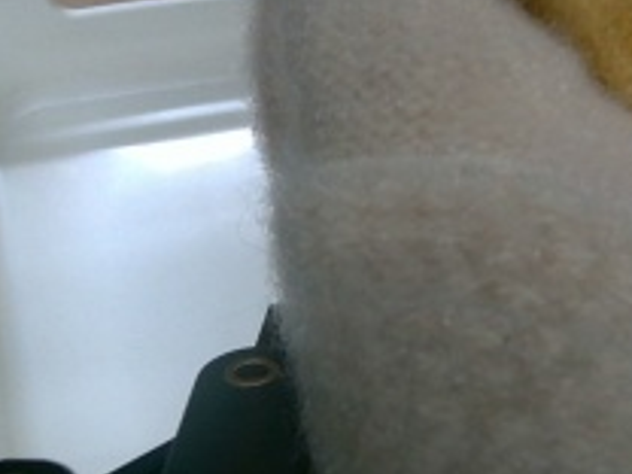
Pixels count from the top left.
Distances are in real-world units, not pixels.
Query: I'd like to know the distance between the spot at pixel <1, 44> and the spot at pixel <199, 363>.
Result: 14.4 centimeters.
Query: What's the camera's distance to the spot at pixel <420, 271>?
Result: 6.2 centimeters.
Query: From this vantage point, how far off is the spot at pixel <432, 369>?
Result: 5.9 centimeters.
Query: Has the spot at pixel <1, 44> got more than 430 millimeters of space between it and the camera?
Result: No.
